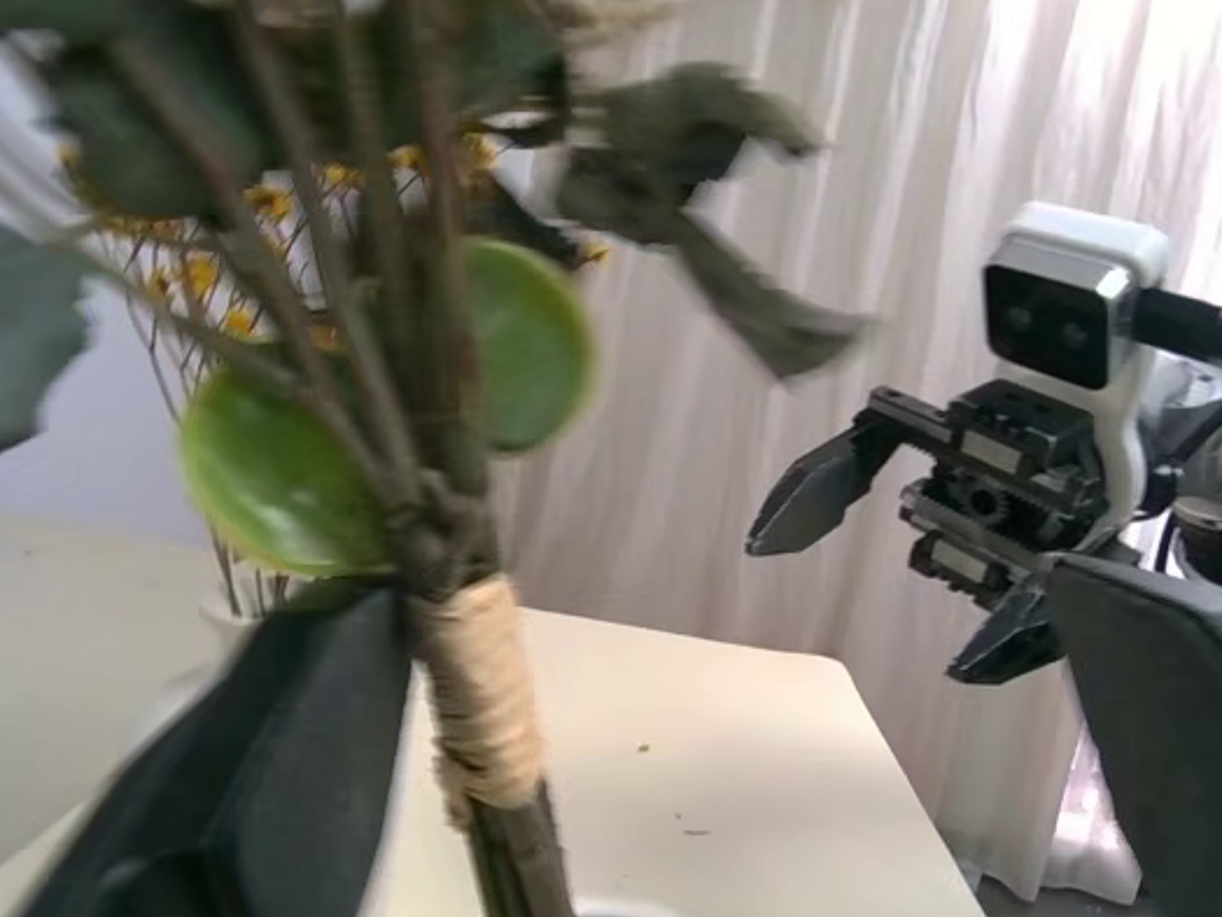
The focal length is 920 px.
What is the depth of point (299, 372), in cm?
9.7
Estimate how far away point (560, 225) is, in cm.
13.2
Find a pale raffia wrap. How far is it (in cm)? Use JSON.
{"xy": [488, 733], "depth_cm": 10.7}
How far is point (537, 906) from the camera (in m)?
0.111
